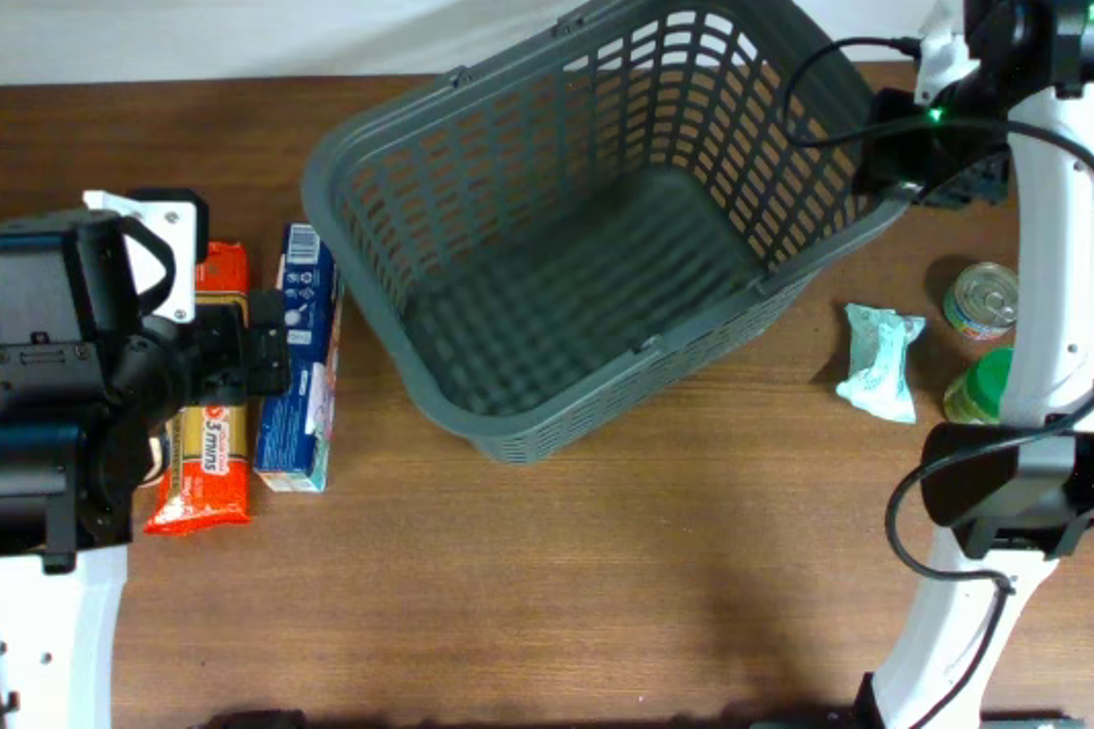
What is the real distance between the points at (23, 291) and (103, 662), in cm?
16.9
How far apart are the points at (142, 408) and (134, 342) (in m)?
0.074
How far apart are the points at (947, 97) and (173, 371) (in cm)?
51.3
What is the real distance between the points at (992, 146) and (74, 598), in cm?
56.8
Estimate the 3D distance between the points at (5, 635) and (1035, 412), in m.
0.493
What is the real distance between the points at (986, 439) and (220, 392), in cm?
44.1
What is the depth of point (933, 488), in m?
0.574
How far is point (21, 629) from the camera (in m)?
0.378
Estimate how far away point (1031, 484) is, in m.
0.480
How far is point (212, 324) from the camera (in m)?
0.556
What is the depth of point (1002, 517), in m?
0.528
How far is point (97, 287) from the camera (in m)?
0.445
